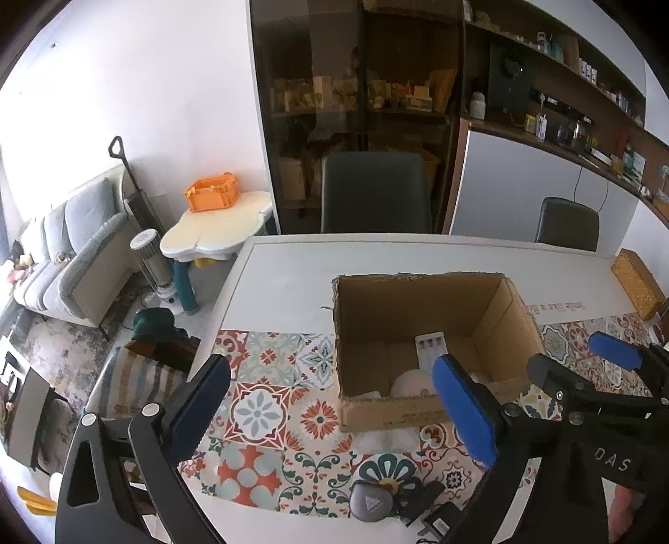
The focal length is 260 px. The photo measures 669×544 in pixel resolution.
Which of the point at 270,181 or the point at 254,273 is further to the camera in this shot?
the point at 270,181

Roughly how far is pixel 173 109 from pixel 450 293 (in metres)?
1.72

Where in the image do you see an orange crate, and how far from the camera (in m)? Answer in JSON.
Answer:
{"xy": [213, 195], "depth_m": 1.258}

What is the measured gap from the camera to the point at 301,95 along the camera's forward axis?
87.6 centimetres

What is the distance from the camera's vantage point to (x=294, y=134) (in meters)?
1.00

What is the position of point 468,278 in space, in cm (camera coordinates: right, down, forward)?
(17.2, -0.8, 29.3)

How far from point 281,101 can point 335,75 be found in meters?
0.26

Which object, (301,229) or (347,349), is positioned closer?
(347,349)

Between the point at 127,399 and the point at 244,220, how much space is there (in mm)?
1050

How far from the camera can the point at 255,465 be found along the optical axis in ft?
0.89

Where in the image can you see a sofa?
(71, 255)

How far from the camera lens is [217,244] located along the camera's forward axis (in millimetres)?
1079

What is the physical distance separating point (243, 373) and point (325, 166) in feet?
2.30

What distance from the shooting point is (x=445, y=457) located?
0.866 feet

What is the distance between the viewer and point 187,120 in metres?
1.13

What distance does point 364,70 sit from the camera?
74.7cm

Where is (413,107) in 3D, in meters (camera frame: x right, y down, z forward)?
(0.356, -0.769, 0.882)

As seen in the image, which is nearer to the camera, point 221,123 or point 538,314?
point 538,314

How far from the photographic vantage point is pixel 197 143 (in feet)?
4.08
